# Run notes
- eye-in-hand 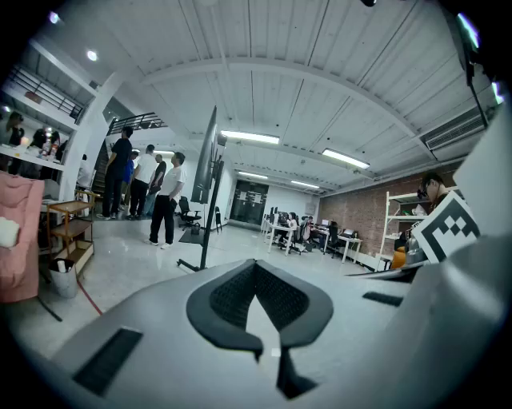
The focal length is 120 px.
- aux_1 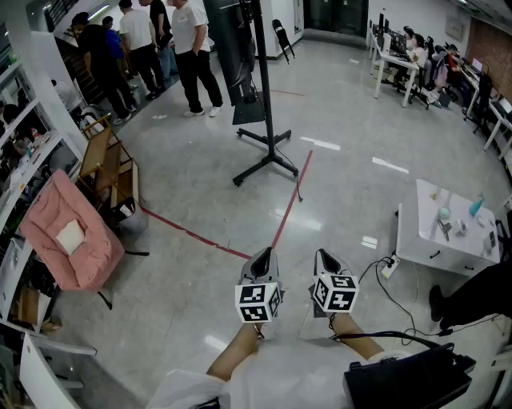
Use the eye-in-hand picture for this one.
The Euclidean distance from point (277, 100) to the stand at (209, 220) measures 2.14 m.
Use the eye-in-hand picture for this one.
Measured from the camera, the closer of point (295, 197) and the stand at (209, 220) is the stand at (209, 220).
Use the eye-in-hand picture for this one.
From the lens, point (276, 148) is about 2.97 m away.
